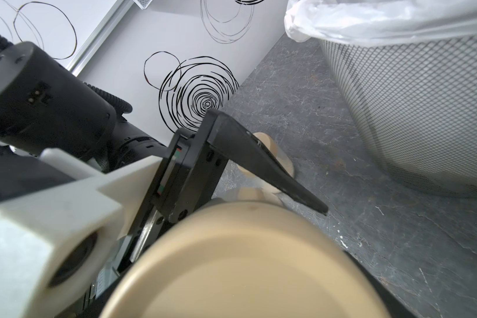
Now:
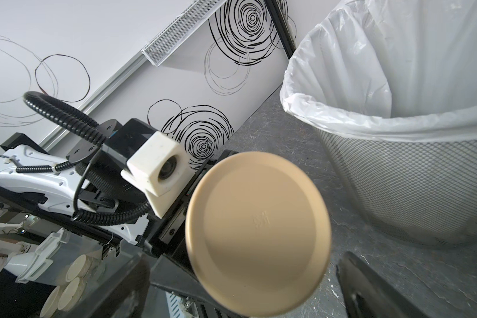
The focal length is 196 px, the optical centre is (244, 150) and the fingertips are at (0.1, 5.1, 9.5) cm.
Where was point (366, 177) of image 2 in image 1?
[390, 111]
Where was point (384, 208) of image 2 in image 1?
[408, 153]
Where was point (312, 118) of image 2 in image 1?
[322, 28]
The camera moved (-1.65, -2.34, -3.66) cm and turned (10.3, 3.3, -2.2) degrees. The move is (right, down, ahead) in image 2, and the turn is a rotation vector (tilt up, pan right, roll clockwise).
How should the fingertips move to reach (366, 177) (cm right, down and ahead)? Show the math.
Same point in image 1: (390, 111)
Lens distortion: small, but non-square pixels can throw off triangulation
Depth by eye ~ 22.7 cm
Right of the camera ~ 14.1 cm
Down from the camera ~ 2.8 cm
From the fingertips = (right, down, depth) - fingertips = (14.1, 2.8, 22.7) - (0.1, 5.1, 9.5) = (14.0, -2.3, 13.2) cm
If I closed now, would that point be between the fingertips? no
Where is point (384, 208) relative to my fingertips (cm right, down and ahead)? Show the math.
Same point in image 1: (408, 153)
Lens distortion: small, but non-square pixels can throw off triangulation
Depth by eye ~ 26.3 cm
Right of the camera ~ 18.8 cm
Down from the camera ~ 7.3 cm
From the fingertips = (right, down, depth) - fingertips = (18.8, 7.3, 26.3) - (0.1, 5.1, 9.5) = (18.7, 2.2, 16.8) cm
If I closed now, would that point be between the fingertips? no
